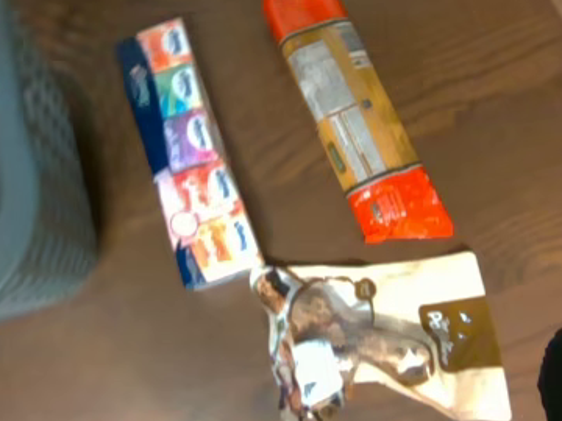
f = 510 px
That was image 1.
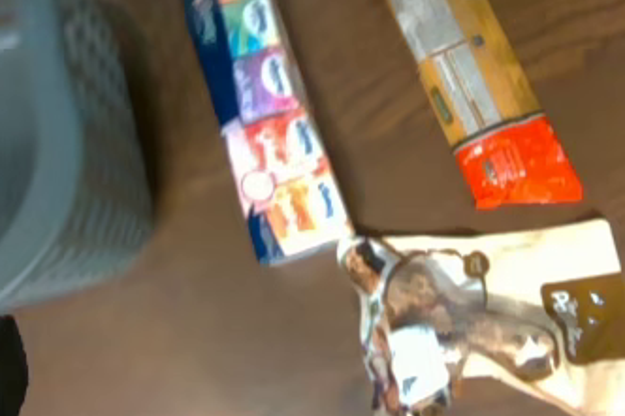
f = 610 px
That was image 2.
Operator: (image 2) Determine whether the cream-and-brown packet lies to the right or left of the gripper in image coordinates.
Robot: Right
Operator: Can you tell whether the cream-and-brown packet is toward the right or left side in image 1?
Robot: Right
